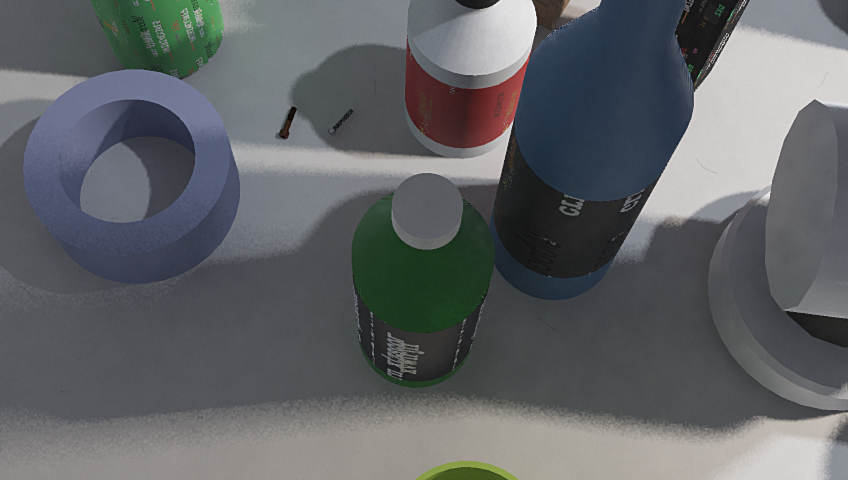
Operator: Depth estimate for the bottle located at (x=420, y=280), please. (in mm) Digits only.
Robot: 495
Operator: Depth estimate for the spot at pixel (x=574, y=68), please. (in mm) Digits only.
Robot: 459
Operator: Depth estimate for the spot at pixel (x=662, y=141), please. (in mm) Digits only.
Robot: 479
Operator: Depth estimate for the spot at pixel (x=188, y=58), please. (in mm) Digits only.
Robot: 678
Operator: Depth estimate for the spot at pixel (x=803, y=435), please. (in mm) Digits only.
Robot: 632
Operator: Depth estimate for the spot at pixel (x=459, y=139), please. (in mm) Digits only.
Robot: 661
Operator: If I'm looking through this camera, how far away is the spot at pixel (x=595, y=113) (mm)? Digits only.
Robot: 463
